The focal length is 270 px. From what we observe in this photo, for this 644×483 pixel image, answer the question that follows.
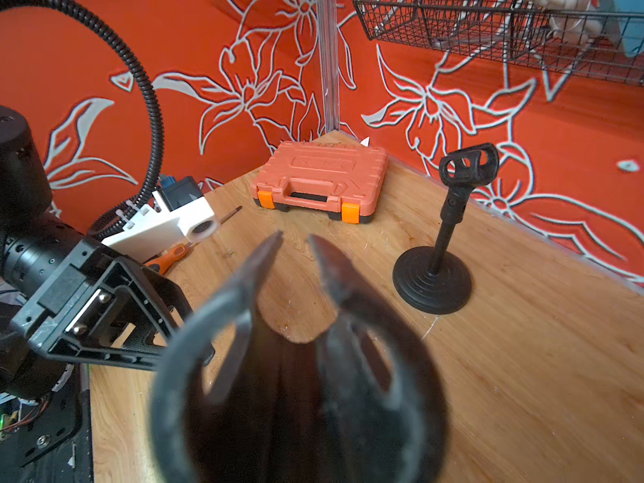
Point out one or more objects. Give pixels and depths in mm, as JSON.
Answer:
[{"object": "microphone clip", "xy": [434, 282], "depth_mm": 426}]

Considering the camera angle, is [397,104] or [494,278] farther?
[397,104]

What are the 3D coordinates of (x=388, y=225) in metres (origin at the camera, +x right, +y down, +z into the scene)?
(0.128, -0.031, 0.540)

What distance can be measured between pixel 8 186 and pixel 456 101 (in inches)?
24.65

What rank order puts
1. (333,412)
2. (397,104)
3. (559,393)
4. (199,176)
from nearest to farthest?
(333,412), (559,393), (397,104), (199,176)

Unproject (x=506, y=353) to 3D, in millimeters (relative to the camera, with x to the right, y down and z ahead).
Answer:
(239, 136, 371)

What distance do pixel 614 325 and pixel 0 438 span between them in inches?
32.50

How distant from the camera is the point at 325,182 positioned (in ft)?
1.812

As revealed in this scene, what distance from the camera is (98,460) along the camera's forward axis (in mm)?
321

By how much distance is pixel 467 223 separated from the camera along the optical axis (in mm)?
524

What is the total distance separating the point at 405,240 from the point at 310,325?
0.231m

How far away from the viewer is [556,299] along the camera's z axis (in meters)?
0.415

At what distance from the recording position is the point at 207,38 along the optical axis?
21.61 inches

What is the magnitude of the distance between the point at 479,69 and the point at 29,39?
74.5 centimetres

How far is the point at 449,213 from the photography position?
339 millimetres

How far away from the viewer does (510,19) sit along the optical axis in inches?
10.62

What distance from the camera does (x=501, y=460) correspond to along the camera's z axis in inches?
11.94

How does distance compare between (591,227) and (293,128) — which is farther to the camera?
(293,128)
